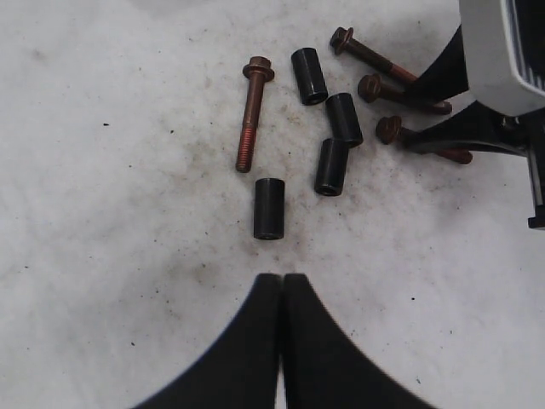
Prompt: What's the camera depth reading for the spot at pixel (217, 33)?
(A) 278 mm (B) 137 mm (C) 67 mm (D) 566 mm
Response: A

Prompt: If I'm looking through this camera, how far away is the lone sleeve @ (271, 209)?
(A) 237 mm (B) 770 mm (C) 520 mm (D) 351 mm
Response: A

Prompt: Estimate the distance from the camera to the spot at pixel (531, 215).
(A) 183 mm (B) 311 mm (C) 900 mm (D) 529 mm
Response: B

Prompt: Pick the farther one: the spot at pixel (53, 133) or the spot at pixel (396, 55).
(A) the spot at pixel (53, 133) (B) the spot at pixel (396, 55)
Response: B

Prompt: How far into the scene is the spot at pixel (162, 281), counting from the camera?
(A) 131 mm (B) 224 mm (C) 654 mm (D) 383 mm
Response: B

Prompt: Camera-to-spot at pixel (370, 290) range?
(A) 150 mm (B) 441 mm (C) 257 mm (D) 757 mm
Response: C

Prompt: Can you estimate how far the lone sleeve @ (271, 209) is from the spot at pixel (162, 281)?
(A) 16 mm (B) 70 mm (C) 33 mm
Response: B

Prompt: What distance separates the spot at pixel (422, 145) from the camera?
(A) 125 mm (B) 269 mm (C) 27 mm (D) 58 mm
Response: B

